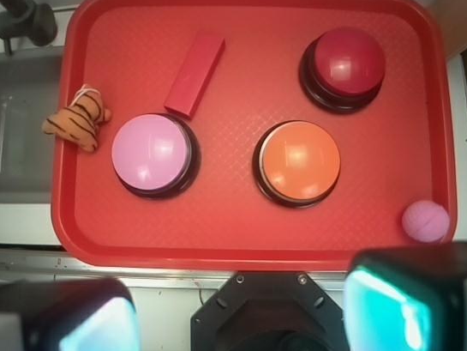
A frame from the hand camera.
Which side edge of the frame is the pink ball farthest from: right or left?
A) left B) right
A)

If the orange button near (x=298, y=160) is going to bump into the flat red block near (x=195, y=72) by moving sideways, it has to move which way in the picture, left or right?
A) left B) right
A)

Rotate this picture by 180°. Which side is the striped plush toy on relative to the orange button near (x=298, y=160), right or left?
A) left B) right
B)

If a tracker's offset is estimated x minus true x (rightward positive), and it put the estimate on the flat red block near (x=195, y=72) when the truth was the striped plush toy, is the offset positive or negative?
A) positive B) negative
A)

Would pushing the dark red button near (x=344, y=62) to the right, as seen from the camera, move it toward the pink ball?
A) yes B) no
A)

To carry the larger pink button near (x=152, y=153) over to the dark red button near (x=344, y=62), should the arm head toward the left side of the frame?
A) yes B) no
B)

